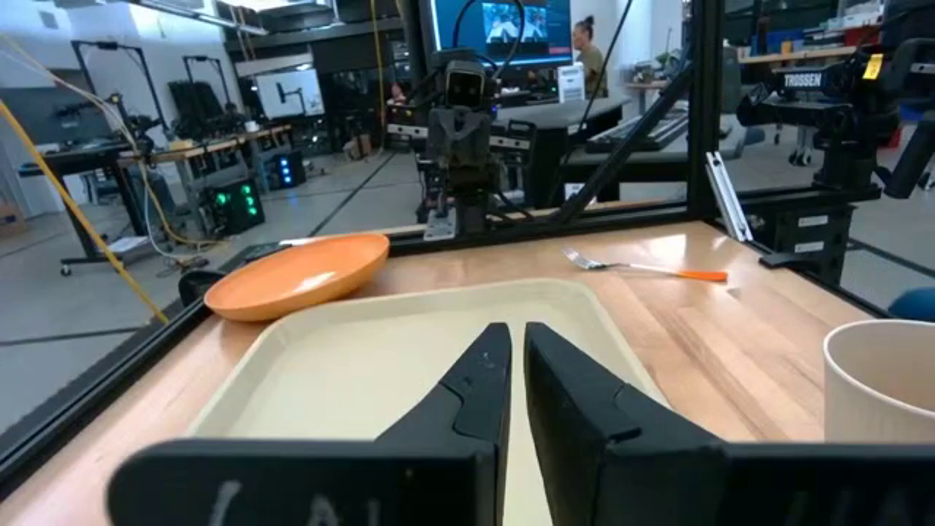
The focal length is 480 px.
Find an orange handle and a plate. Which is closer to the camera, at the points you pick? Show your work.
Orange handle: at (709, 276), depth ≈ 55.6 cm
Plate: at (294, 269), depth ≈ 73.6 cm
Comparison: 55.6 < 73.6
Closer: orange handle
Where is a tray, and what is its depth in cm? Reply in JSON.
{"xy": [348, 360], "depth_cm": 48.0}
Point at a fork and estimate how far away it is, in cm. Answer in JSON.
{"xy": [592, 265], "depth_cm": 63.5}
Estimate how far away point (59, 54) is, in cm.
420.7
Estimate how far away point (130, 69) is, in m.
4.501
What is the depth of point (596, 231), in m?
0.778
